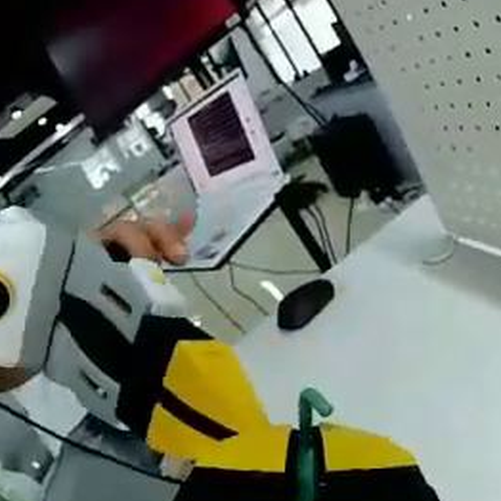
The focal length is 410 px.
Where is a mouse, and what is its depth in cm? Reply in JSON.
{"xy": [303, 301], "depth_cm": 58.6}
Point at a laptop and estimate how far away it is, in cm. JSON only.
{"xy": [220, 138], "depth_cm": 86.4}
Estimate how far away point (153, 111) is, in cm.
516.7
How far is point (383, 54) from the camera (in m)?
0.426
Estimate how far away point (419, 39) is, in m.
0.361
